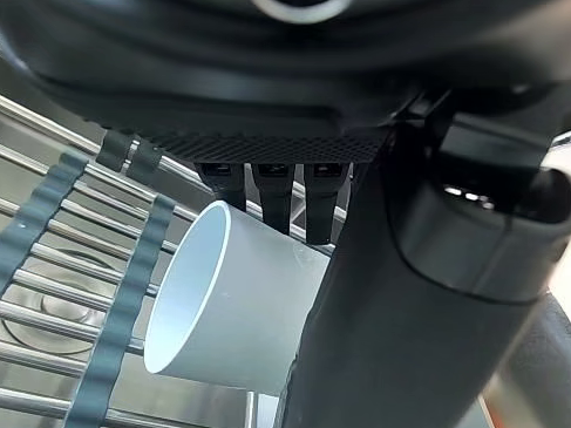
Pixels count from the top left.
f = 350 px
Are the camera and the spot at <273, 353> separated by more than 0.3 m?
No

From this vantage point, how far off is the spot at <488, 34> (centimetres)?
4.4 cm

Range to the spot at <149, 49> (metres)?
0.051 m

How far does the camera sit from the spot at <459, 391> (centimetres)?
6.6 cm

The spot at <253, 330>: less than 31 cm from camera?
Yes

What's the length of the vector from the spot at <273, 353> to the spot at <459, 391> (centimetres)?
8.4 cm

